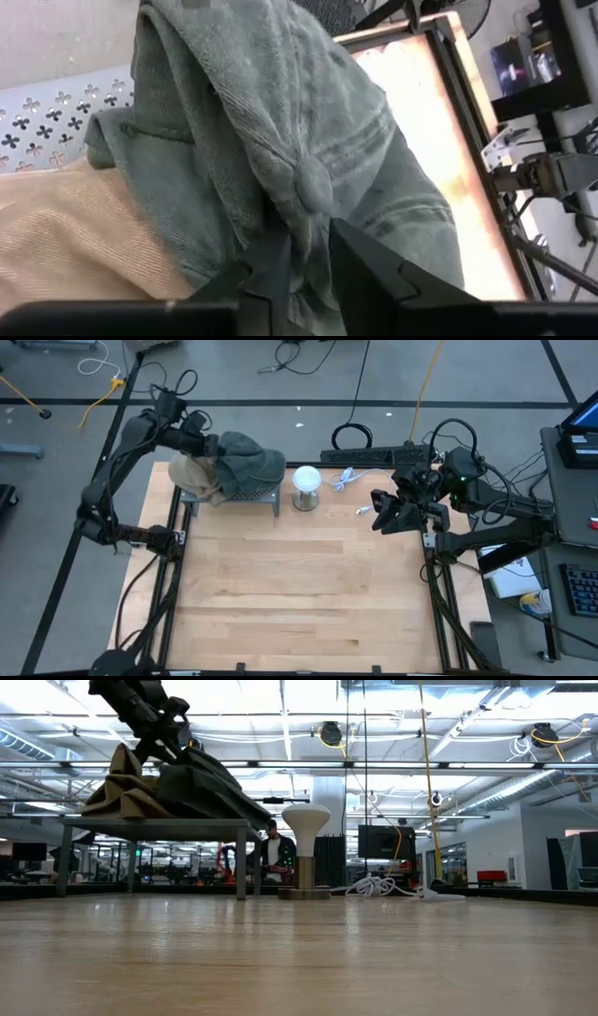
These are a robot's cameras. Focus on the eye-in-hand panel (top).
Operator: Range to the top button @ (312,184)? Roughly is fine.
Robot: 0.10 meters.
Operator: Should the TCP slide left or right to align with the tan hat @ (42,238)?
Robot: Left.
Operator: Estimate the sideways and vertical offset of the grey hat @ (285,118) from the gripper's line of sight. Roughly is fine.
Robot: Left: 0.01 meters and up: 0.04 meters.
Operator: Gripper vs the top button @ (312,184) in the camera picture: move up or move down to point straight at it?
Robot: Up.
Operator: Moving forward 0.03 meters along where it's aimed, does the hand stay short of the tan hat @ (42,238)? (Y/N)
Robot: N.
